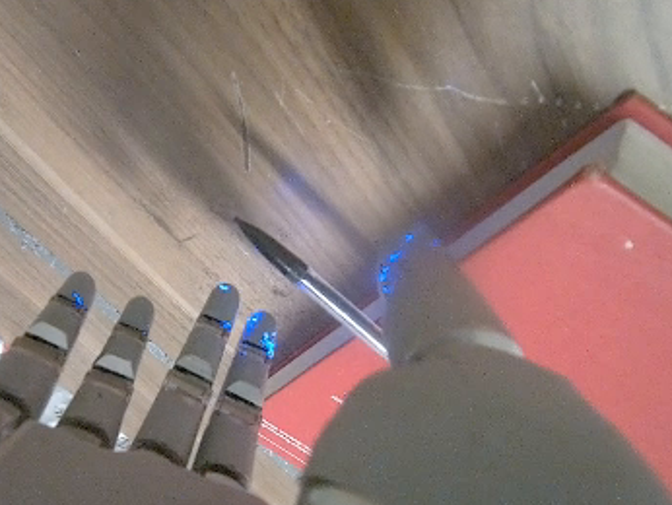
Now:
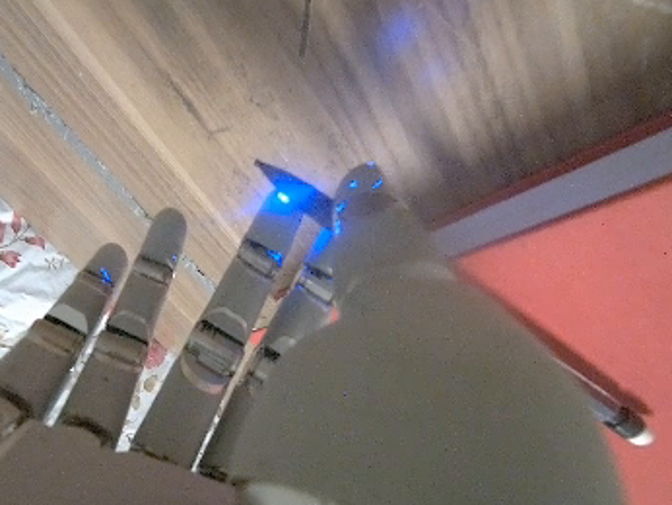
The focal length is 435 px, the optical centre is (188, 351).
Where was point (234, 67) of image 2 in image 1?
[193, 185]
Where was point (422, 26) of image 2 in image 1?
[333, 135]
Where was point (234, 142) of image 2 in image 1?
[201, 247]
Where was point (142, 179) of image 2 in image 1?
[124, 292]
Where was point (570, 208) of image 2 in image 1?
[475, 246]
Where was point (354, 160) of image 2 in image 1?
[304, 245]
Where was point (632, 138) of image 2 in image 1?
[510, 193]
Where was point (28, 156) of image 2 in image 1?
[18, 288]
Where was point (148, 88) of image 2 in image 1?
[124, 212]
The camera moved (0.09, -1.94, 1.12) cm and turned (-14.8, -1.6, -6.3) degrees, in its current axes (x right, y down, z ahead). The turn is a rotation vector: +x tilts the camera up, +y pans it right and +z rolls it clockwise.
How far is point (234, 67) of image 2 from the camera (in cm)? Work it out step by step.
Same point in image 1: (193, 185)
Lens distortion: small, but non-square pixels can throw off triangulation
Estimated depth ≈ 17.1 cm
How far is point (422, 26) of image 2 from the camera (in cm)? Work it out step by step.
Same point in image 1: (333, 135)
Lens distortion: small, but non-square pixels can throw off triangulation
Estimated depth ≈ 12.4 cm
